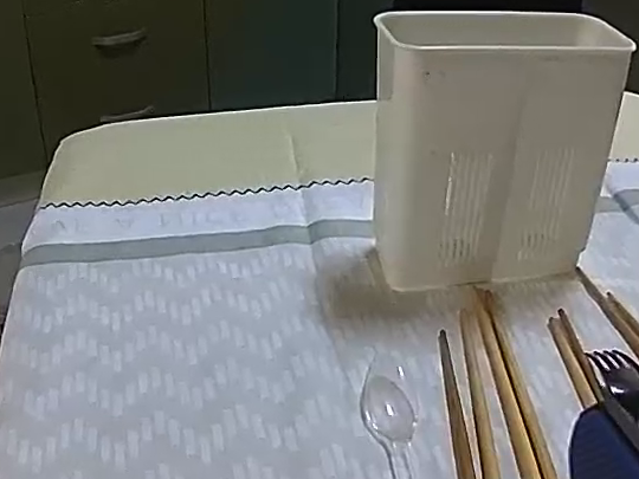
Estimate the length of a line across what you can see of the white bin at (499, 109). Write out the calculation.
Physical size ≈ 16.6 cm
Opposite edges: (503, 280), (504, 11)
Size in pixels = sqrt((504 - 503)^2 + (280 - 11)^2) = 269 px
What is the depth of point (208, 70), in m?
1.976
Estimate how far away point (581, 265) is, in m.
0.457
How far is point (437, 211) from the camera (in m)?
0.411
